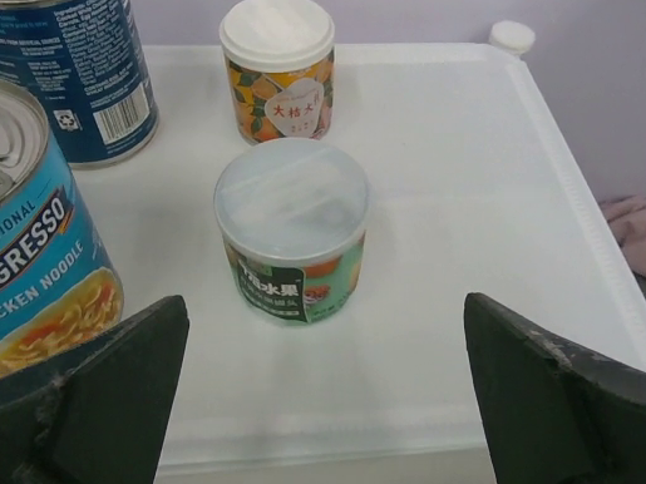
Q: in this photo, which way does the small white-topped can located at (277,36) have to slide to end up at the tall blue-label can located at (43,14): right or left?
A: Left.
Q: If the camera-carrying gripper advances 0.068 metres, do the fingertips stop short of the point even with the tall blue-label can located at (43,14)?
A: Yes.
